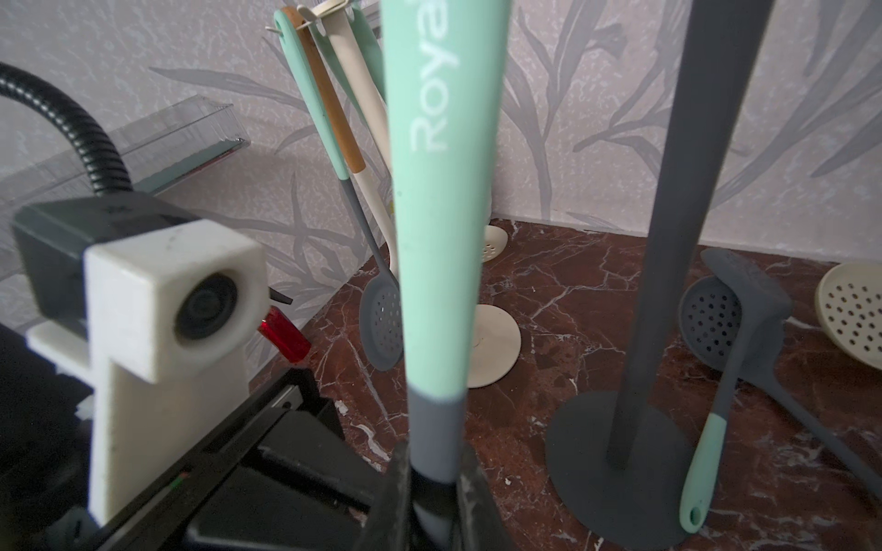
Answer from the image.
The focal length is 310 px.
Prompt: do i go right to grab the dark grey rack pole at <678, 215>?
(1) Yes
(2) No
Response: 1

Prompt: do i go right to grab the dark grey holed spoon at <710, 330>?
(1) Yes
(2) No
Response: 1

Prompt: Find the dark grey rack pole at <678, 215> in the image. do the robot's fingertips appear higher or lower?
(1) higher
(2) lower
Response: 2

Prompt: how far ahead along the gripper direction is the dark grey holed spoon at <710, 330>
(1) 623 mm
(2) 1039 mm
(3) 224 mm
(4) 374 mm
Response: 3

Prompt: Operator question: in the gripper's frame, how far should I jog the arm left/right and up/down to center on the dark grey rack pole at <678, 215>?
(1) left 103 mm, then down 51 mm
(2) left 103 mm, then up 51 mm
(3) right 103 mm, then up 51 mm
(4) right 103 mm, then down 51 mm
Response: 3

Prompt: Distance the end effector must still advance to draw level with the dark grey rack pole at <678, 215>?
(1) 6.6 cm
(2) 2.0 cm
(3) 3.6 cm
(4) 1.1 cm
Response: 1

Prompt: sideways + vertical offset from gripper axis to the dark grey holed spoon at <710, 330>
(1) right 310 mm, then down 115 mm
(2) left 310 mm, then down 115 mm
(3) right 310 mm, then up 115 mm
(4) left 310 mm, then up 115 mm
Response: 1

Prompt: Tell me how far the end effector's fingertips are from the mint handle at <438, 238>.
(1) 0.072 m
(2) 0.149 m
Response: 1

